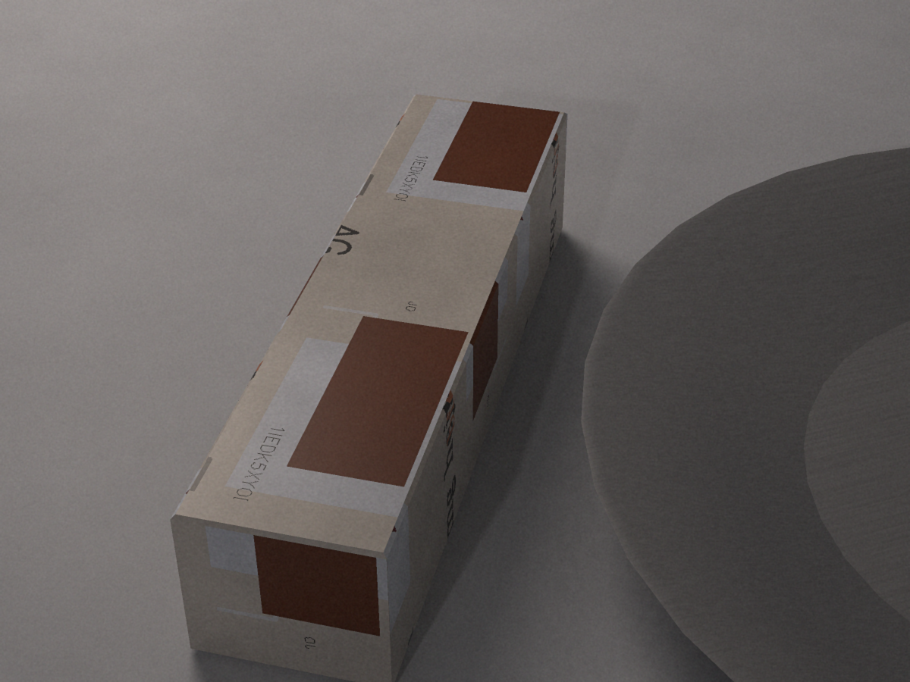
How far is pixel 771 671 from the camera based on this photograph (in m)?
0.28

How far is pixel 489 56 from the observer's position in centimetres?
51.2

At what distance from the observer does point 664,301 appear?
1.224 feet

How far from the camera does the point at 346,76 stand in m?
0.50

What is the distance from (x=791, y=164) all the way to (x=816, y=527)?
6.21 inches

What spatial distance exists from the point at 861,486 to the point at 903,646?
4.8cm

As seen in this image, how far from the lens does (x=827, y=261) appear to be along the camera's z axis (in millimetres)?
397

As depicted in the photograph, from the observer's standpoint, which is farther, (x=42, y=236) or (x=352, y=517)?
(x=42, y=236)

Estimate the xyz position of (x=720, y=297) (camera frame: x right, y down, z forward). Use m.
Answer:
(0.065, -0.011, 0.380)

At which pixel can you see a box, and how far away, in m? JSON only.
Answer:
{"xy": [374, 399], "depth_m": 0.315}

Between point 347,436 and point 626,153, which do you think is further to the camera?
point 626,153

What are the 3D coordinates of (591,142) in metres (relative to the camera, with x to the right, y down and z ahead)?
(0.041, -0.059, 0.468)

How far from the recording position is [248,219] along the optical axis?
1.428 ft

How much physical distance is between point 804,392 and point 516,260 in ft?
0.24

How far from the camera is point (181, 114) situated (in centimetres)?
48.2

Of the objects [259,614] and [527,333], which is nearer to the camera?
[259,614]

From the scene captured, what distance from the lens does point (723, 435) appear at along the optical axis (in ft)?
1.14

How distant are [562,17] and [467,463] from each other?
238mm
